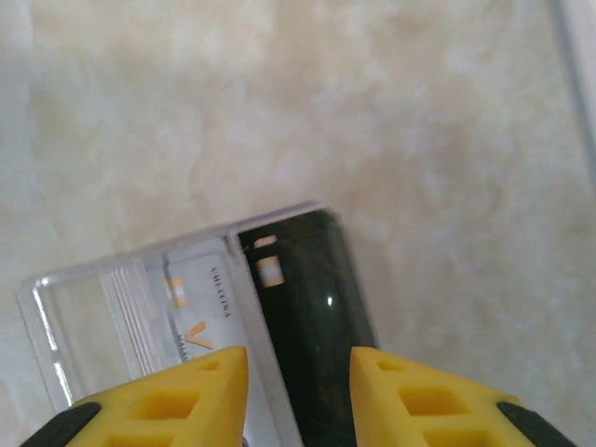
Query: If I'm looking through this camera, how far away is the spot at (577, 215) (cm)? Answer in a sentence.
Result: The image puts the spot at (577, 215) at a depth of 29.1cm.
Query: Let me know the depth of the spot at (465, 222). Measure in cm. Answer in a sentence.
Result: Seen from the camera, the spot at (465, 222) lies at a depth of 24.6cm.
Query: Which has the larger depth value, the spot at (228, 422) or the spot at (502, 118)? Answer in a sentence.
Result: Depth comparison of the spot at (228, 422) and the spot at (502, 118): the farther is the spot at (502, 118).
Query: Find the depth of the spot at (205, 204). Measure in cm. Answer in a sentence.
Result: The range from the camera to the spot at (205, 204) is 18.4cm.
